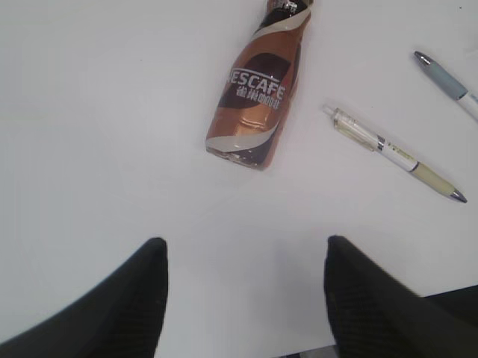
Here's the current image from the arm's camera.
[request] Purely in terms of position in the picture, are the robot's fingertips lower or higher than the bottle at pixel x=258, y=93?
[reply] lower
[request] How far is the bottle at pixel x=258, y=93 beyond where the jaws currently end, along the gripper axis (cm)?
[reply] 18.4
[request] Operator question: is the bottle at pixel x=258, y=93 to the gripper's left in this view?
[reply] no
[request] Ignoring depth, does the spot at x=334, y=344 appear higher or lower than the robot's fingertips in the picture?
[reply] lower
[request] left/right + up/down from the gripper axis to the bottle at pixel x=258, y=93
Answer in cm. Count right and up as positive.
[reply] (1.1, 2.4)
